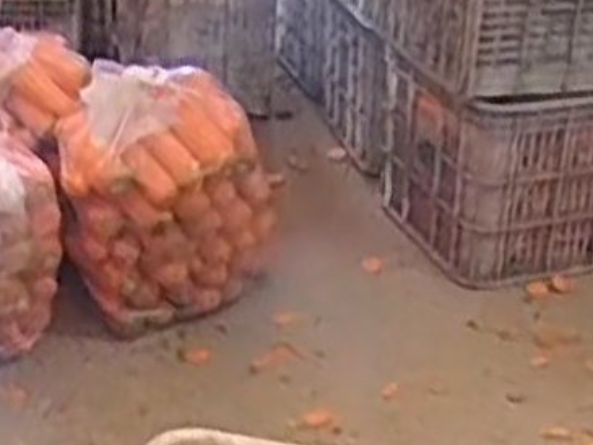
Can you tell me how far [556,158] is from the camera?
1857 millimetres

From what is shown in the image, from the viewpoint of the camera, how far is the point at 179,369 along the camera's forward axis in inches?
62.49

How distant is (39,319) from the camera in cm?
162.4

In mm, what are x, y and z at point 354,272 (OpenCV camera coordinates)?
(87, 73, 1828)

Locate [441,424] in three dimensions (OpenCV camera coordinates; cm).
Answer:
(18.0, 25.2, 153.2)

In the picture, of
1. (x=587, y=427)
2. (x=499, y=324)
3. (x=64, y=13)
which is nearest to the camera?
(x=587, y=427)

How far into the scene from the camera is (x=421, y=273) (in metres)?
1.884

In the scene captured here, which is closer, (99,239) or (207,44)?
(99,239)

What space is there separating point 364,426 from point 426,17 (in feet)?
2.238

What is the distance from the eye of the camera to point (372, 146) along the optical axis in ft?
7.368

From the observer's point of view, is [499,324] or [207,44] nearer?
[499,324]

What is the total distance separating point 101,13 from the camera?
2594 mm

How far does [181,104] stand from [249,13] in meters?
0.910

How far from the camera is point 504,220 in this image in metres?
1.849

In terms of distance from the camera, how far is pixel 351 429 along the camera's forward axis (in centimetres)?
149.1

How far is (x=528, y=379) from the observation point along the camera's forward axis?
1.608 metres

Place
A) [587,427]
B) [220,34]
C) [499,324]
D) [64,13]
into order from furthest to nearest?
[220,34] > [64,13] > [499,324] > [587,427]

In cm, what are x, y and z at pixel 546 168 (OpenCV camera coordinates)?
(37.9, -8.2, 185.8)

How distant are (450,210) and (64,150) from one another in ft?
2.023

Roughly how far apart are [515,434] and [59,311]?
2.027 feet

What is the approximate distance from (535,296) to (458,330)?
0.568 feet

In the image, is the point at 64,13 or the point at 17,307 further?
the point at 64,13

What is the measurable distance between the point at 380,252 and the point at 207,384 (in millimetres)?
445
